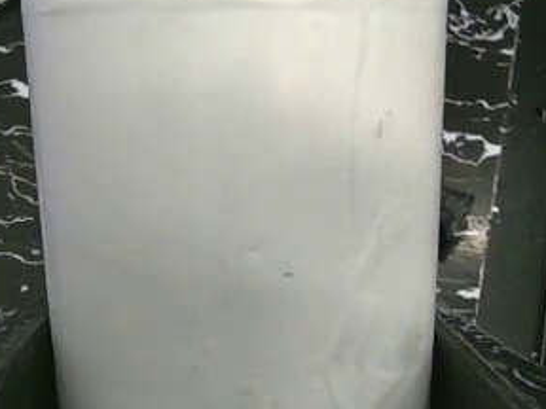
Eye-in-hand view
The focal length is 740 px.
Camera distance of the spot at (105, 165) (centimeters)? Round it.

9cm

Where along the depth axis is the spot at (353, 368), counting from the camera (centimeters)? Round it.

10cm

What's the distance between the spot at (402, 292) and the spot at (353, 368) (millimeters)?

13mm

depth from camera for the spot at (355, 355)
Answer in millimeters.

101mm

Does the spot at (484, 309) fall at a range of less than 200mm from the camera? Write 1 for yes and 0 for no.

0

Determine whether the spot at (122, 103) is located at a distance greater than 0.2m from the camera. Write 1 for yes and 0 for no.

0

